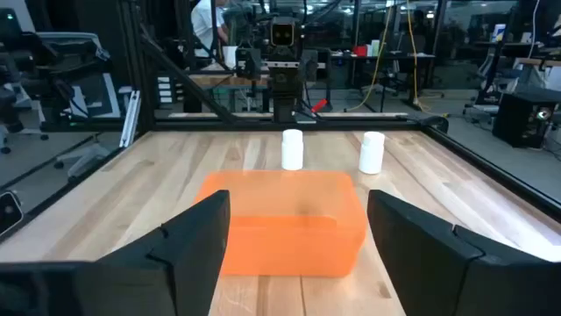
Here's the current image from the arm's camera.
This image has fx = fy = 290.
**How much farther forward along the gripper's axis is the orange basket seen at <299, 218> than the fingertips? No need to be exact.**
Roughly 0.25 m.

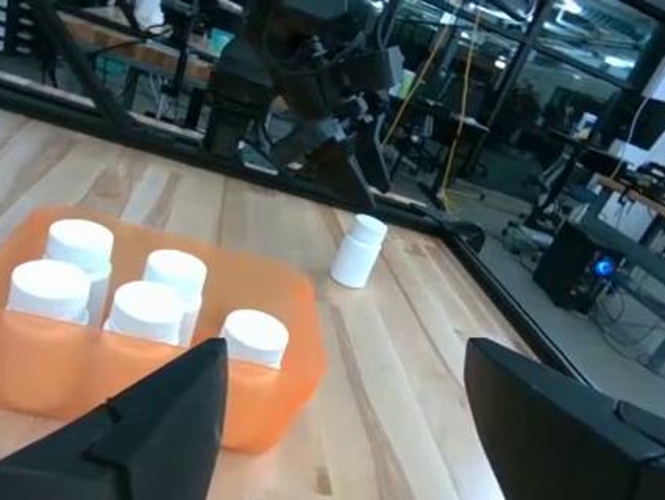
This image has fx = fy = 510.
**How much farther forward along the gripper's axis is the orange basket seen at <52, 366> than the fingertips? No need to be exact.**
Roughly 0.12 m.

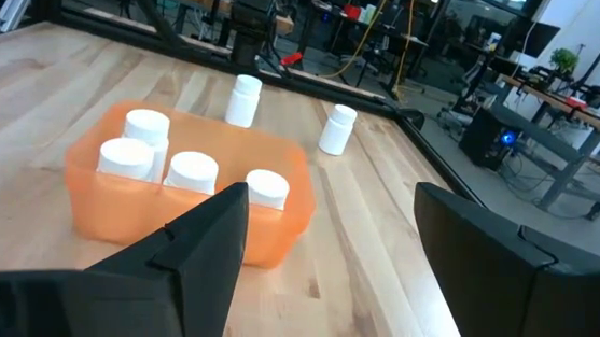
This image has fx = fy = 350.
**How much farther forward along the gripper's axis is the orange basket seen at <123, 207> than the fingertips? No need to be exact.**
Roughly 0.12 m.

